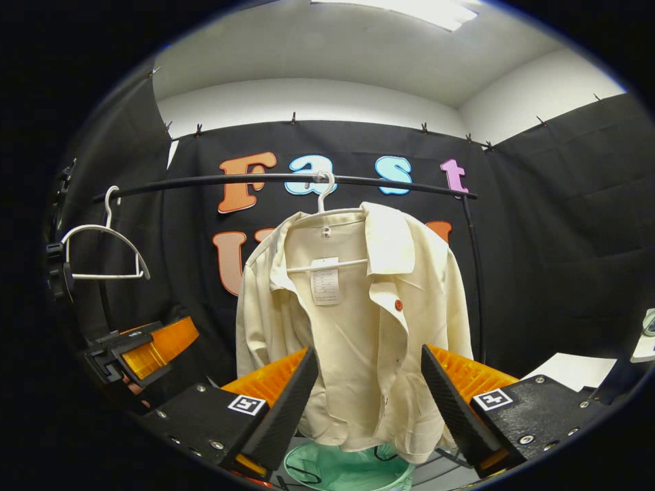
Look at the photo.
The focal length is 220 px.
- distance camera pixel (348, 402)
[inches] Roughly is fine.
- roughly 13 inches
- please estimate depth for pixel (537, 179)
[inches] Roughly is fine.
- roughly 33 inches
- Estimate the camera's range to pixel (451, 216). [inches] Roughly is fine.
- roughly 41 inches
